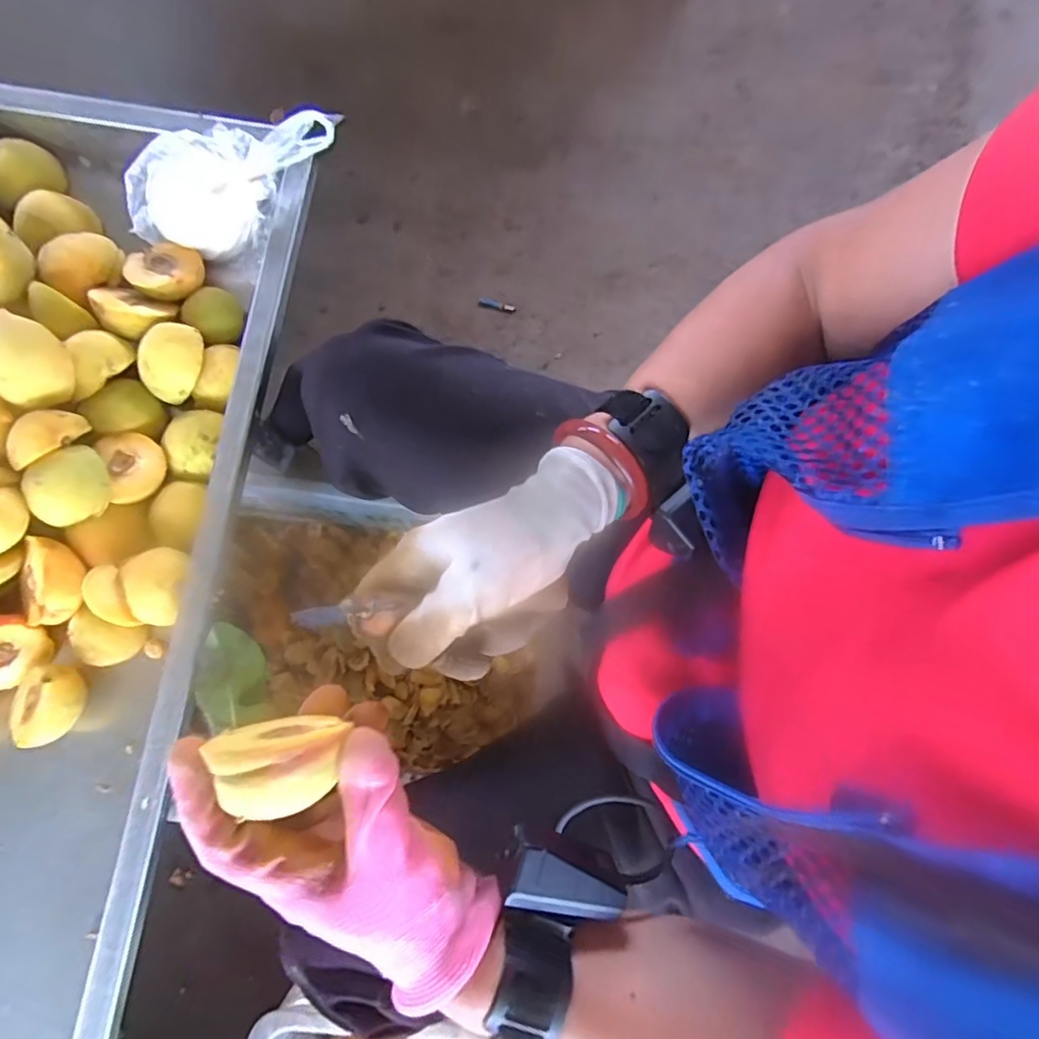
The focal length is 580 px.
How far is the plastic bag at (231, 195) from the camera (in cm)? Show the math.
Edge pixels: (124, 174), (333, 141)
True size ≈ 18.2 cm
Size in the image = √((333 − 124)² + (174 − 141)²) = 212 px
Depth = focal length × true size ÷ size in the image = 580 × 18.2 ÷ 212 = 49.8 cm
